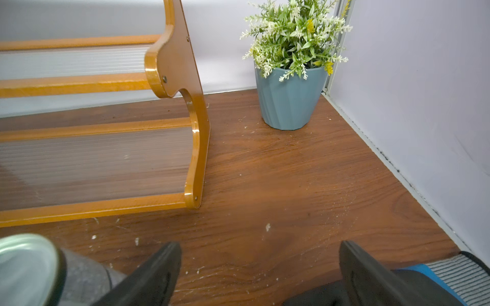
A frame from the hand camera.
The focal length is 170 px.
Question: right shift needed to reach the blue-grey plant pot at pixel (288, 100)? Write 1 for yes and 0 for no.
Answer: 1

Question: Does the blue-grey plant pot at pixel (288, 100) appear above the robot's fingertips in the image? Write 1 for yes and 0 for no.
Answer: 1.

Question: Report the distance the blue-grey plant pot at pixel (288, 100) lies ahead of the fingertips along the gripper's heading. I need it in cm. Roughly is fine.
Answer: It's 25 centimetres.

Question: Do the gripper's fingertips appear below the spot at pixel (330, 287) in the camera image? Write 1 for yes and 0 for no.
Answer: 0.

